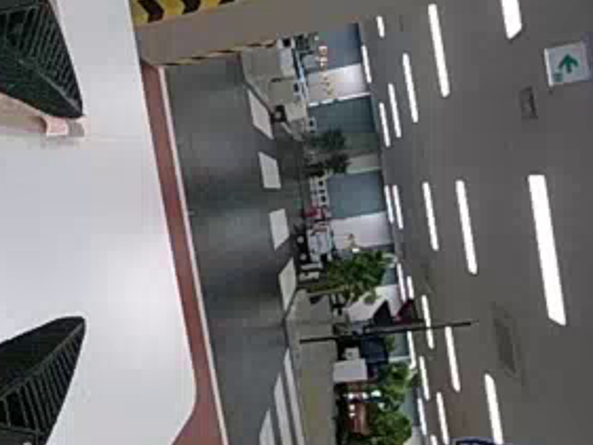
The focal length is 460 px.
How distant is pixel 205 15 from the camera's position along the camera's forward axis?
2310 mm

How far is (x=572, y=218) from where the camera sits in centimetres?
351.5

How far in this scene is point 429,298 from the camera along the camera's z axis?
9.819 m

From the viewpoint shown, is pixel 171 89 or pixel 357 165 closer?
pixel 171 89

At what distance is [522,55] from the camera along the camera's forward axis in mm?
3901

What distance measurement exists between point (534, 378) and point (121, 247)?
5.290 metres

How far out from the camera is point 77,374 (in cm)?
39.7

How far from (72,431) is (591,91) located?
346.6cm

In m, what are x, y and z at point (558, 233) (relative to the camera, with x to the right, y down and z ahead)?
(2.065, 0.082, 3.808)

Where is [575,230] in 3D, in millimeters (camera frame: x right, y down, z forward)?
(2030, 60, 3524)

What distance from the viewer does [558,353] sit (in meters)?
4.216

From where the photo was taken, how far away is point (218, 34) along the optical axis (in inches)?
101.69

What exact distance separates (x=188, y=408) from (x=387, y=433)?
10639 millimetres

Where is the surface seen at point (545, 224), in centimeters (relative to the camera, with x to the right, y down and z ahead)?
(204.2, 1.5, 395.0)

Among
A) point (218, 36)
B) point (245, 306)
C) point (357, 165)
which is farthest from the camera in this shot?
point (357, 165)

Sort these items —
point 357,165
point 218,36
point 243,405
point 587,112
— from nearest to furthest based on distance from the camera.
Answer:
1. point 218,36
2. point 587,112
3. point 243,405
4. point 357,165

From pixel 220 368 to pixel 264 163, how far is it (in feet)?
14.312

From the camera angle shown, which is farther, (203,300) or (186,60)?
(203,300)

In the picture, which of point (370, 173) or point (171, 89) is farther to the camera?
point (370, 173)

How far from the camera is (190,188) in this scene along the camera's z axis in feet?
11.154

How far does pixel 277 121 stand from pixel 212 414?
7063 mm

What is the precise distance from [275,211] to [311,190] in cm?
319.7

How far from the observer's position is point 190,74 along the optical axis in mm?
3860
